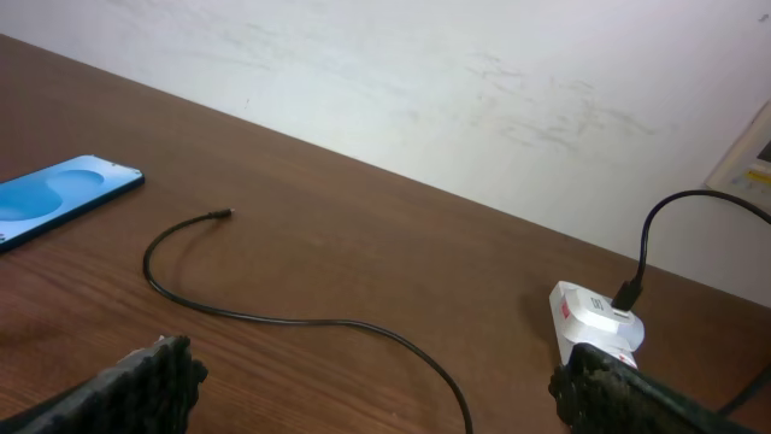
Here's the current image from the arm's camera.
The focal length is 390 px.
**Question:** The arm sets a ruler down so it separates the phone at pixel <63, 191> from the white adapter at pixel <590, 323>. Which side of the ruler is the phone at pixel <63, 191> on in the image, right or left?
**Answer:** left

**Question:** To make the white adapter at pixel <590, 323> bump the phone at pixel <63, 191> by a sideways shove, should the shove go rightward or leftward, as the camera sees it?
**Answer:** leftward

